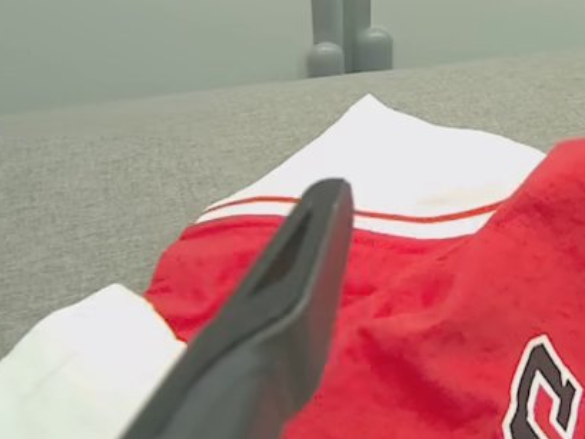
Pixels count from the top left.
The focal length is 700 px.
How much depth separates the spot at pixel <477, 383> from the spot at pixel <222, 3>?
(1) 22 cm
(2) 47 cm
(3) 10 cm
(2) 47 cm
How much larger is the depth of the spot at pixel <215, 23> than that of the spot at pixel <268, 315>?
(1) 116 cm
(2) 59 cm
(2) 59 cm
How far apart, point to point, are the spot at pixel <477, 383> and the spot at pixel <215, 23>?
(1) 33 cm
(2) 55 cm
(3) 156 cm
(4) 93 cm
(2) 55 cm
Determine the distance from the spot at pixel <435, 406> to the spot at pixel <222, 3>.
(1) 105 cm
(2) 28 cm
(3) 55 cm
(3) 55 cm
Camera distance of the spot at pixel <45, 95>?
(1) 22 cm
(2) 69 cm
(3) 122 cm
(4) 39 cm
(2) 69 cm
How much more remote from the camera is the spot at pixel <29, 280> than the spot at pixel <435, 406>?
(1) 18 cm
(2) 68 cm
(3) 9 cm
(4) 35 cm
(3) 9 cm
